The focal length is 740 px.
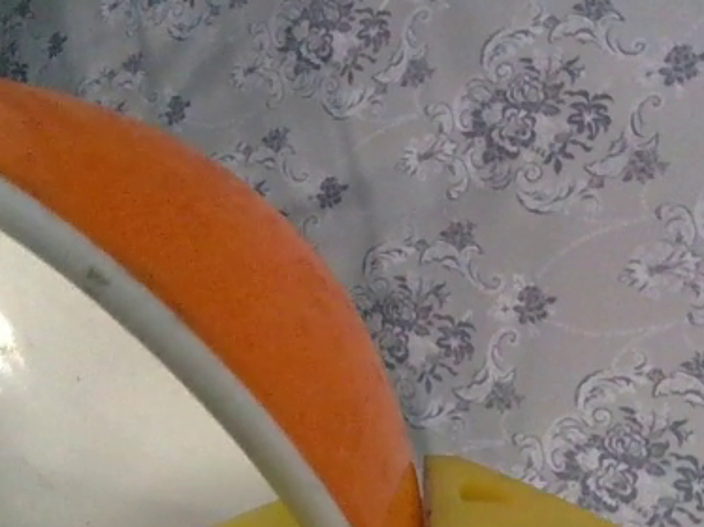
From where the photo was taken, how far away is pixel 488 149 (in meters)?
0.24

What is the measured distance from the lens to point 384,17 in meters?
0.26

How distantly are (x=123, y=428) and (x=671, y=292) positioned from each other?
161mm

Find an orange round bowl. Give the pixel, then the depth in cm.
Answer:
(217, 251), 6.9 cm

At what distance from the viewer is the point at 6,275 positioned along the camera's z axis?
11.9cm

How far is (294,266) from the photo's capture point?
8.0cm

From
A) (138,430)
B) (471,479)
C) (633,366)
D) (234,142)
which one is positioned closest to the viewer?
(471,479)

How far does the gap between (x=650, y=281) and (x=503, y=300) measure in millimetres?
48

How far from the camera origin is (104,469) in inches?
5.25

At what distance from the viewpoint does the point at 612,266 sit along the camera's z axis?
0.737 feet

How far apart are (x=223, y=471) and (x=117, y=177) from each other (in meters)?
0.07

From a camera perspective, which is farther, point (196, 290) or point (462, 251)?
point (462, 251)

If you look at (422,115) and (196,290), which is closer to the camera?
(196,290)

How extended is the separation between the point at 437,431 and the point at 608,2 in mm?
153

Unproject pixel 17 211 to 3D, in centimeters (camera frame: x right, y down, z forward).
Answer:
(-2.4, -0.4, 5.5)

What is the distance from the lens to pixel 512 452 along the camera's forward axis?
0.800 ft

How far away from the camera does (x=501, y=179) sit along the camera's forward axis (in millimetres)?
242

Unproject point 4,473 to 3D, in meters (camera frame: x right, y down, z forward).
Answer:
(-0.061, 0.037, 0.134)
